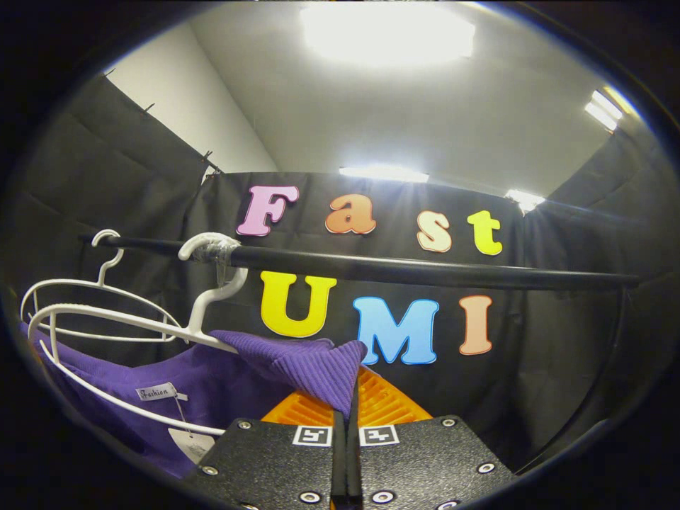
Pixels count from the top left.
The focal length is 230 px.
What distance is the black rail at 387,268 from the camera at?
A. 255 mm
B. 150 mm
B
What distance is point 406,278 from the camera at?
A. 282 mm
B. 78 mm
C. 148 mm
C
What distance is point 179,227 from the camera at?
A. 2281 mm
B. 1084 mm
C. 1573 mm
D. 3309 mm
B
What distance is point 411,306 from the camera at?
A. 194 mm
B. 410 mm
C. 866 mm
C
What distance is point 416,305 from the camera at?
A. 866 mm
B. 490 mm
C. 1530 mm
A
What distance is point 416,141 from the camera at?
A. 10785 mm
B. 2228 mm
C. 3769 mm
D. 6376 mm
B
